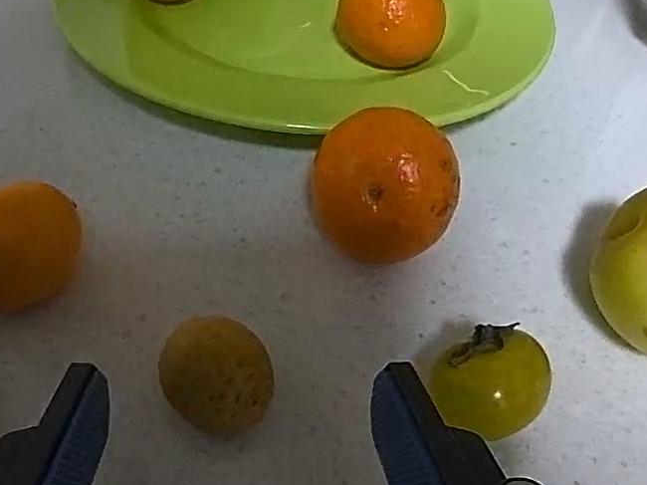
width of the brown speckled fruit at (217, 376), in inches? Digits only.

1.1

How far off is the lime green plate from whoever took this picture, in inches? Digits only.

9.3

